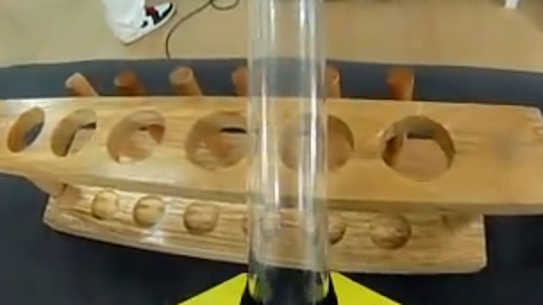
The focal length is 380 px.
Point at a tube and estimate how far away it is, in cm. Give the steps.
Position in the image: (284, 41)
Edges: (249, 245), (327, 245)
Apparent size = 327 - 249 = 78 px
Physical size: about 2.2 cm
Distance from the camera = focal length * physical size / apparent size = 380 * 2.2 / 78 = 10.7 cm
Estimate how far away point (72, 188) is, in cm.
18.8
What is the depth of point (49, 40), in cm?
165.4
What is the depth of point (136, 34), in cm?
149.0
